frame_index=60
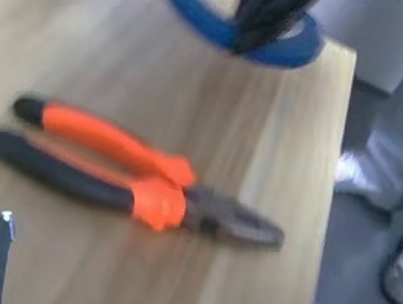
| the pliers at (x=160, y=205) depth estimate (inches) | 12 |
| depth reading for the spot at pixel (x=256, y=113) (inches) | 16 |
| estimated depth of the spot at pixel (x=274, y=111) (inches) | 17 |
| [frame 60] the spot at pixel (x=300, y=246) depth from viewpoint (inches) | 13 |
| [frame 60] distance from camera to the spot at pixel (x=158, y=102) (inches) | 15 |
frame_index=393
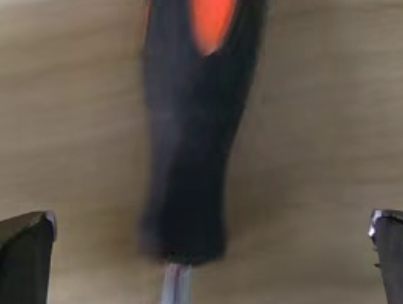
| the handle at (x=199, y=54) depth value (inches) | 5 |
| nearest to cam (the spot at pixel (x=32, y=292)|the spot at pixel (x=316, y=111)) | spot at pixel (x=32, y=292) |
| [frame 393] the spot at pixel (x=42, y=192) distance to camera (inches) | 5 |
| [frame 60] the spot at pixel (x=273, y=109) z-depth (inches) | 17 |
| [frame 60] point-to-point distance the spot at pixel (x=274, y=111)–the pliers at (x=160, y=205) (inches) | 6 |
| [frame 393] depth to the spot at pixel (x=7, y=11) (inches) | 5 |
